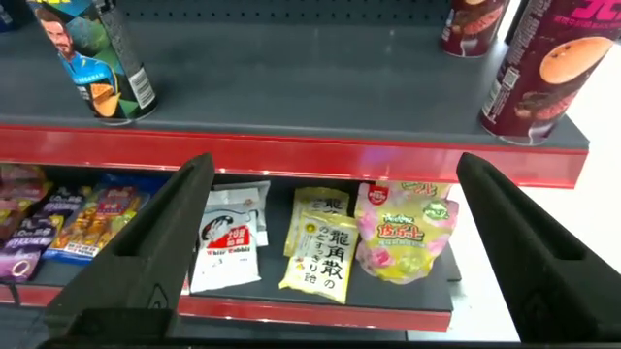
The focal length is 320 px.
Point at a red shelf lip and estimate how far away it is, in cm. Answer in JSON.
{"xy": [248, 154], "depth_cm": 31.7}
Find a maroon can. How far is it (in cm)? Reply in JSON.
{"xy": [568, 30], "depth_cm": 22.7}
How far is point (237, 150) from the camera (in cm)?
31.6
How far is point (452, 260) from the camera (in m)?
1.18
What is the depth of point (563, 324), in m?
0.07
